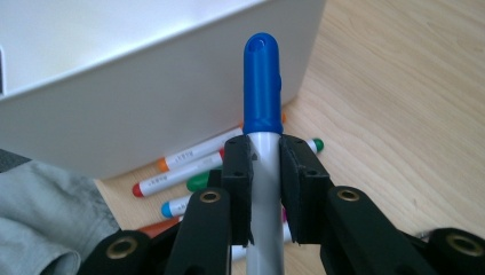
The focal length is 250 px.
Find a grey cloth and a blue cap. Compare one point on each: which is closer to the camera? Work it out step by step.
Grey cloth: at (39, 218), depth ≈ 27.0 cm
Blue cap: at (261, 80), depth ≈ 9.7 cm
Depths: 9.7 < 27.0
Closer to the camera: blue cap
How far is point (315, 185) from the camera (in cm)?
7.1
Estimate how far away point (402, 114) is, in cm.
25.7
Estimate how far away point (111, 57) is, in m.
0.119
